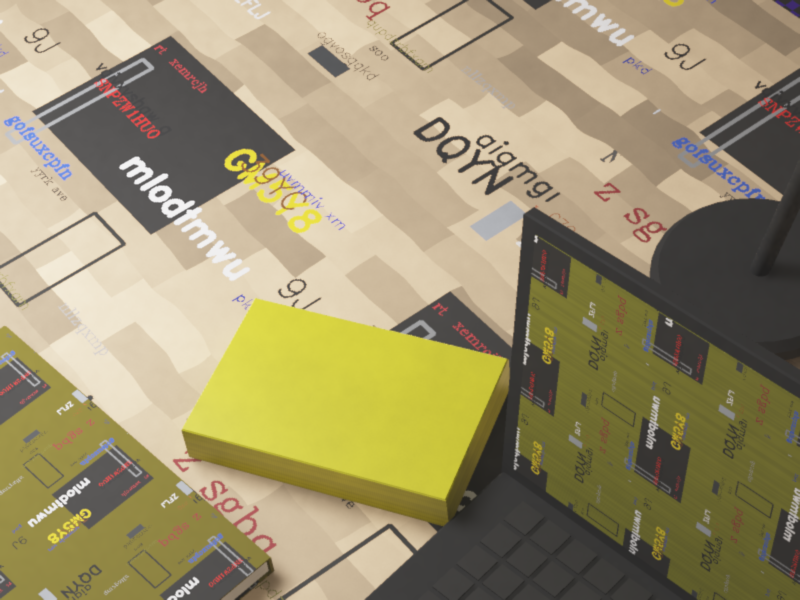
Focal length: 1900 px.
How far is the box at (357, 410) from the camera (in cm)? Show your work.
Physical span ≈ 16.5 cm
Edge pixels: (214, 371), (484, 445)
Span in the image = √((484 − 214)² + (445 − 371)²) = 280 px
Depth = focal length × physical span ÷ span in the image = 1900 × 16.5 ÷ 280 = 112.0 cm
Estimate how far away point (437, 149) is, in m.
1.255
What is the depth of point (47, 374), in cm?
113.8
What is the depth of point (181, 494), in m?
1.071
